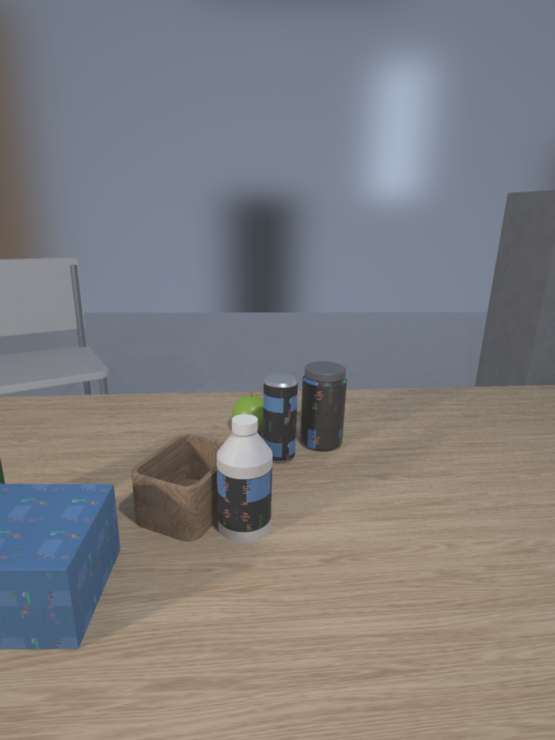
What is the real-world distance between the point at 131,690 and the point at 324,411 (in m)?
0.46

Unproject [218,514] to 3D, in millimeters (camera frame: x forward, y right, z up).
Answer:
(574, -72, -176)

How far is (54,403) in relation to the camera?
3.094 feet

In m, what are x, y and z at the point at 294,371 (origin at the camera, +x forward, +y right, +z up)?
(3.281, 0.119, -0.008)

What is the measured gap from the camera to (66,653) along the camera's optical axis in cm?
41.7

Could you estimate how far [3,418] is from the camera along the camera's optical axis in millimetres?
871

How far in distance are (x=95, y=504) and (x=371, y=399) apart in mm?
657

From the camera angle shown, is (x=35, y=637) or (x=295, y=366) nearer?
(x=35, y=637)

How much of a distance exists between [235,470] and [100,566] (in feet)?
0.55

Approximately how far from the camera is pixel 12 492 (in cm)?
49.6

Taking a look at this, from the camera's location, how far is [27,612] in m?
0.41

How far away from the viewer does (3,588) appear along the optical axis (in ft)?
1.30

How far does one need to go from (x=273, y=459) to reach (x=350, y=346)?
326.0 cm

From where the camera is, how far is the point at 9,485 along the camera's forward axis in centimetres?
50.8

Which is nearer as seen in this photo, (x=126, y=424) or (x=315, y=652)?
(x=315, y=652)

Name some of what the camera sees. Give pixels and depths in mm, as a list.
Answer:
- jar (323, 405): 749 mm
- bin (175, 501): 547 mm

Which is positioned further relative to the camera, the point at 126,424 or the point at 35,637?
the point at 126,424

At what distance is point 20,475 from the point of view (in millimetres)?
689
